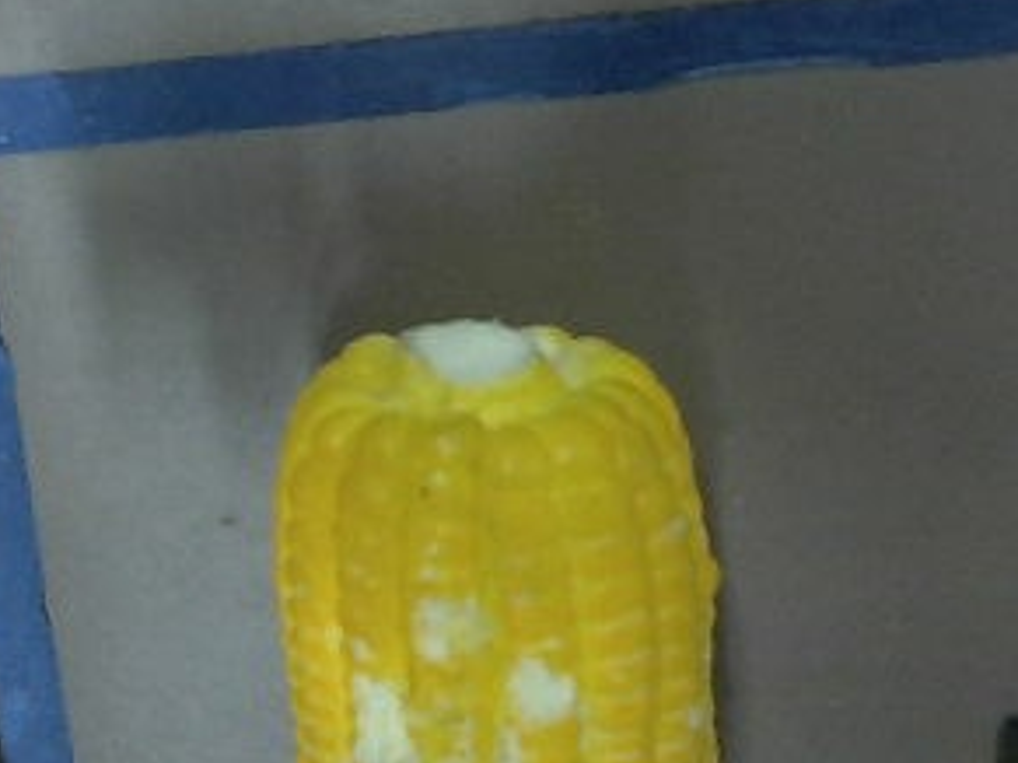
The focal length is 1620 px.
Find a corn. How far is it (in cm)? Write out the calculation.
Position in the image: (498, 579)
Opposite edges: (292, 681), (708, 665)
Size in pixels = sqrt((708 - 292)^2 + (681 - 665)^2) = 416 px
Physical size: about 4.7 cm
Distance from the camera = focal length * physical size / size in pixels = 1620 * 4.7 / 416 = 18.3 cm
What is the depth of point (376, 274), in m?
0.211
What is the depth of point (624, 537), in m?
0.172
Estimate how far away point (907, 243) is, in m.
0.207
